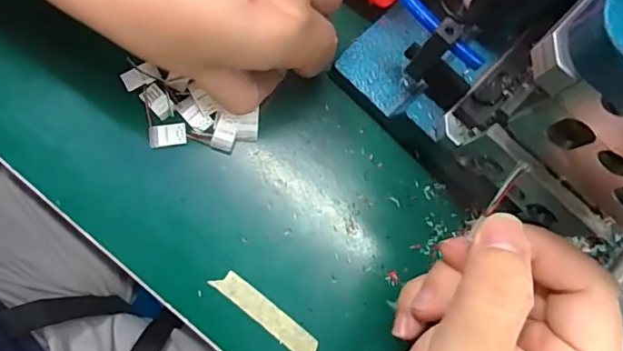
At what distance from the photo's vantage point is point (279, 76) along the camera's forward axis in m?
0.267

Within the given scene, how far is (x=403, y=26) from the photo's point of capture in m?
0.282

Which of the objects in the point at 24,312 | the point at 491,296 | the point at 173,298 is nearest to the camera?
the point at 491,296

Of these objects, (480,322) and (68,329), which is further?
(68,329)

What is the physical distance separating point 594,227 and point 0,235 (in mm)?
457

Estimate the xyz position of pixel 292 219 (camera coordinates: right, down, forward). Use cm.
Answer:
(-1.0, 2.4, 27.9)

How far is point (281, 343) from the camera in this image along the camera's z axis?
0.881 ft

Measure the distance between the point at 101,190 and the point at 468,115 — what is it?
192mm

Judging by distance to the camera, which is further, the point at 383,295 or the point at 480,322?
the point at 383,295

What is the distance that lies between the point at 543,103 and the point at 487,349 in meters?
0.084

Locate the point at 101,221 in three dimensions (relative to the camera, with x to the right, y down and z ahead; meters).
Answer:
(-0.113, 0.025, 0.268)

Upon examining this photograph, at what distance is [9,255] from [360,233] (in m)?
0.344

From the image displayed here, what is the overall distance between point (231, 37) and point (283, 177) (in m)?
0.102

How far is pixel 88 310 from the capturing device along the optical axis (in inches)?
17.95

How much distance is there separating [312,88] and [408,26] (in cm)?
6.2

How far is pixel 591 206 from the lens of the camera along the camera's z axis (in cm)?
21.3

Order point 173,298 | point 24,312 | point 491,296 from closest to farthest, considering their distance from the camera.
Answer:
1. point 491,296
2. point 173,298
3. point 24,312

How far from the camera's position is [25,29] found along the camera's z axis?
0.922 ft

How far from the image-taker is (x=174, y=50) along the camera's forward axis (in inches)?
7.97

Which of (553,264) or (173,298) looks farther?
(173,298)

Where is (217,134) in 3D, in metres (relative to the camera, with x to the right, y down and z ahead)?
(-0.052, -0.023, 0.275)

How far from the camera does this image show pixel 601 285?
0.189m

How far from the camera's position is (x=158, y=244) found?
0.888 feet
